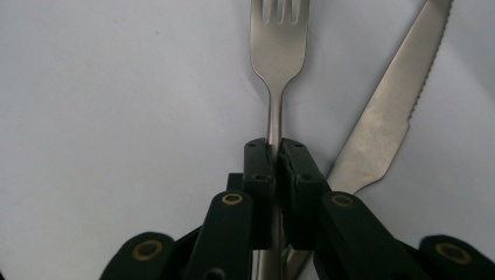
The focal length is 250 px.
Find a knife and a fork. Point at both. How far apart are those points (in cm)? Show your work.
Knife: pixel (364, 159), depth ≈ 10.7 cm
Fork: pixel (277, 41), depth ≈ 8.9 cm
Gap across the image ≈ 5.8 cm
Depth gap = 10.7 − 8.9 = 1.8 cm
Total distance = √(gap across the image² + depth gap²) = √(5.8² + 1.8²) = 6.1 cm
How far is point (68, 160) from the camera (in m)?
0.123
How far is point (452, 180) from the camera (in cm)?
10.6
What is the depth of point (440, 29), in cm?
10.4
